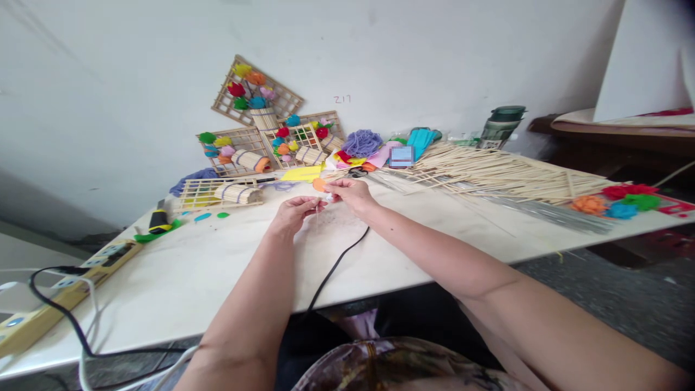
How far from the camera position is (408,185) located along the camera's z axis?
18.98 inches

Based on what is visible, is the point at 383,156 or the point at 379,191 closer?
the point at 379,191

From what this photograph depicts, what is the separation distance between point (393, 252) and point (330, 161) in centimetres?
42.2

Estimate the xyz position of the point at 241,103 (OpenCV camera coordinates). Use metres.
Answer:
(-0.335, -0.387, 0.522)

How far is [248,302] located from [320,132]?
634mm

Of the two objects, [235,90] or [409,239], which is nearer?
[409,239]

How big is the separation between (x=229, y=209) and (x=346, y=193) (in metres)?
0.351

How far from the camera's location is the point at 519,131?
871 millimetres

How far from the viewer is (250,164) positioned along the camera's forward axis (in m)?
0.618

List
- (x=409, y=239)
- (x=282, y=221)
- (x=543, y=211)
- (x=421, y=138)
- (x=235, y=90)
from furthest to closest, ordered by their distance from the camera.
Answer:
1. (x=421, y=138)
2. (x=235, y=90)
3. (x=543, y=211)
4. (x=282, y=221)
5. (x=409, y=239)

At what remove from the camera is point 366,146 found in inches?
22.60

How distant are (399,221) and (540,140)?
1.312 metres

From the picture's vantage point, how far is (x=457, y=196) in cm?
41.8

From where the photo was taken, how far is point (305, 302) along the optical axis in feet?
0.810

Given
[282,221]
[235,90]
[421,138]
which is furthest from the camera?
[421,138]

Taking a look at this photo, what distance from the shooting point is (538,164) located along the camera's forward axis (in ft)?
1.611

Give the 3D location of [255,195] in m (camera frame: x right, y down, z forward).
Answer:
(-0.280, -0.002, 0.506)

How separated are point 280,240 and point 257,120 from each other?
0.575 metres

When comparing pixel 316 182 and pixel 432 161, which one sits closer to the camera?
pixel 316 182

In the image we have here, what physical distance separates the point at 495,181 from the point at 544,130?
0.910m

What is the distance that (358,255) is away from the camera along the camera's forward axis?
0.309 metres

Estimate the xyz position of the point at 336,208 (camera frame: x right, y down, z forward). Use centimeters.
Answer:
(-2.9, 4.3, 43.1)

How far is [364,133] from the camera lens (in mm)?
599
